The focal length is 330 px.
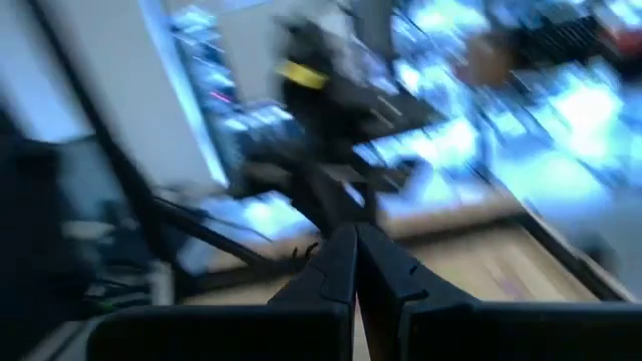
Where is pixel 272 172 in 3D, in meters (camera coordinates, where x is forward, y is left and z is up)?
(0.303, 0.051, 0.007)

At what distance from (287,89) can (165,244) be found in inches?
19.08

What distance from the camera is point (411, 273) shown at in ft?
0.228

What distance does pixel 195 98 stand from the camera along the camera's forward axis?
3.218m

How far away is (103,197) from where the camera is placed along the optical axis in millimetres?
1806

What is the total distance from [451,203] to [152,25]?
10.531 feet

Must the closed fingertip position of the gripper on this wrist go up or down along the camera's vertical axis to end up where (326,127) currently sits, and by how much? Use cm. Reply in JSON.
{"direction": "up", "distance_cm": 7.0}

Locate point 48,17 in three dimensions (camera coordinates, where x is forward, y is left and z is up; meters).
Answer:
(0.490, 0.424, 0.248)

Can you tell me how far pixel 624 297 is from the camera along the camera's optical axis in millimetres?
451

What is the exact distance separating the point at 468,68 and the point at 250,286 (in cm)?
213.0

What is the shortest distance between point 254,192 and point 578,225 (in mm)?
2167

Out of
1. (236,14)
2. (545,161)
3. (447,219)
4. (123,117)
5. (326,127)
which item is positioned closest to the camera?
(326,127)

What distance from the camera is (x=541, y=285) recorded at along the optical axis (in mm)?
520

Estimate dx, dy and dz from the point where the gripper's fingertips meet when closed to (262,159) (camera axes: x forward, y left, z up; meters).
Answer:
(0.192, 0.070, 0.038)

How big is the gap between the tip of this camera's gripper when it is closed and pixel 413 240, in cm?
61.8

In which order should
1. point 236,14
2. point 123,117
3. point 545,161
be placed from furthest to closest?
point 123,117 → point 236,14 → point 545,161

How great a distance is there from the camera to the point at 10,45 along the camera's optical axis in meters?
2.046

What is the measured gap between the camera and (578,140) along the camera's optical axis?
2768 mm

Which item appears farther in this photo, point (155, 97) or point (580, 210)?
point (155, 97)

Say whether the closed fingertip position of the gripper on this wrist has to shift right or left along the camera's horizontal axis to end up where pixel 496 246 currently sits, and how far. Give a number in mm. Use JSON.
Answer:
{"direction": "right", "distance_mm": 317}

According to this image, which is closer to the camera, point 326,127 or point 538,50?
point 326,127

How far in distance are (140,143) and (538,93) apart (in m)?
3.886

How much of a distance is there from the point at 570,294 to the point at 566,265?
64 millimetres

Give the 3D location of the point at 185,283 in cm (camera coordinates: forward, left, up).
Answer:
(70.1, 30.8, -22.3)

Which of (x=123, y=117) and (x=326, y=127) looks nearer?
(x=326, y=127)

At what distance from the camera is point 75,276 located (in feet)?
2.352

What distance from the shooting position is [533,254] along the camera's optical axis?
1.917ft
